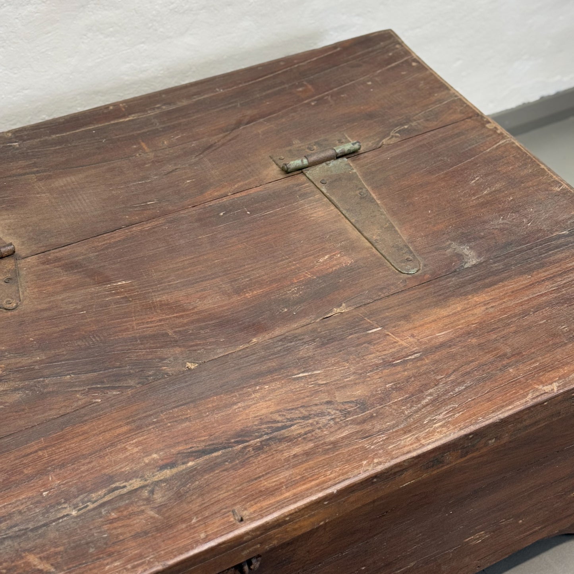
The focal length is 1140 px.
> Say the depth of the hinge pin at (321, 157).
136 centimetres
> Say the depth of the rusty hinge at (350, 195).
132 centimetres
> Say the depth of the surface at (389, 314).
119 centimetres
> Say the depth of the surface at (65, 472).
108 centimetres
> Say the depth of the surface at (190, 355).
117 centimetres
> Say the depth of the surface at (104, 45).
149 centimetres
